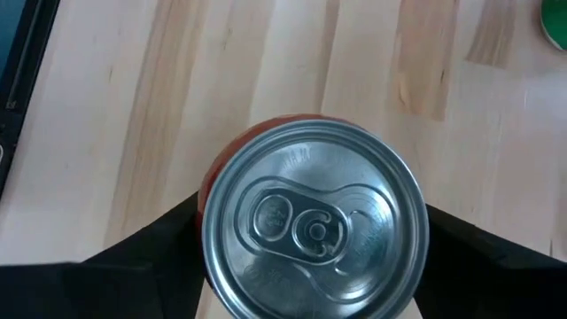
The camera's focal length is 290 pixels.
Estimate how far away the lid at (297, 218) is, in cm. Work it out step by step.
Actual span ~ 5.3 cm
Endpoints: (205, 218), (426, 218)
Span in the image = 426 - 205 = 221 px
Depth = focal length * actual span / span in the image = 290 * 5.3 / 221 = 7.0 cm
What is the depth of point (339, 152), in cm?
7.0
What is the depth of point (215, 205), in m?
0.066
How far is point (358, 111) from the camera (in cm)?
19.8
